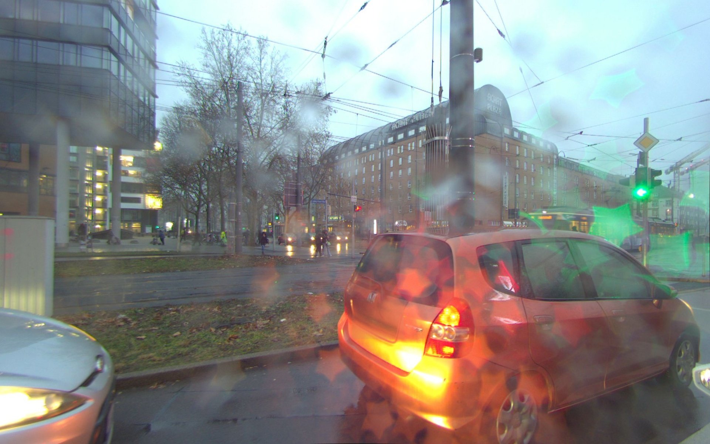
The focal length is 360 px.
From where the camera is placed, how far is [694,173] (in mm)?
9698

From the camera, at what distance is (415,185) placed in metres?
6.33

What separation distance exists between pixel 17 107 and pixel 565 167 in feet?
121

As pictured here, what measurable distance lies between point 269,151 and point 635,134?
30.5 metres

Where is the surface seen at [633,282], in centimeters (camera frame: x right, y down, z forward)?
(259, 52, 343)

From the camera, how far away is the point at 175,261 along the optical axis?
53.2 feet

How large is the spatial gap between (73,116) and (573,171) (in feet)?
116

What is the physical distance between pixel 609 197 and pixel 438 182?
24.8 ft

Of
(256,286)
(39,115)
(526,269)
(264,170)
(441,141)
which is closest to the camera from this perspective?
(526,269)

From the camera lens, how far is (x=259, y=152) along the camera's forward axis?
1535 inches

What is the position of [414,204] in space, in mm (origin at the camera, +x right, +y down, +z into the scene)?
(1008, -345, 6467)

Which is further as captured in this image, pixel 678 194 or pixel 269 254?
pixel 269 254

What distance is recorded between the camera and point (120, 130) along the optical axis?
109 feet

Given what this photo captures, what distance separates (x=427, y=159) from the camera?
6417 mm

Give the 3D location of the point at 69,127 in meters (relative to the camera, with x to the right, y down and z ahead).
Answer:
(-25.69, -8.35, 32.43)

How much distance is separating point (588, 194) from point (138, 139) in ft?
130

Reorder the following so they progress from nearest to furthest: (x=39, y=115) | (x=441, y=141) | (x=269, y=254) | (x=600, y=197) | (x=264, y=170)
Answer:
(x=441, y=141)
(x=600, y=197)
(x=269, y=254)
(x=39, y=115)
(x=264, y=170)

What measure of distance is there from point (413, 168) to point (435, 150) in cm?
50

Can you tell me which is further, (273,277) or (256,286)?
(273,277)

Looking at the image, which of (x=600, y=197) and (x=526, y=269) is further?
(x=600, y=197)

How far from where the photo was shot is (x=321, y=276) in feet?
39.6

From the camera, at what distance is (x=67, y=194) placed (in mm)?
29240

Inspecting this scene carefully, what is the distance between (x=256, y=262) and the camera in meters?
16.0
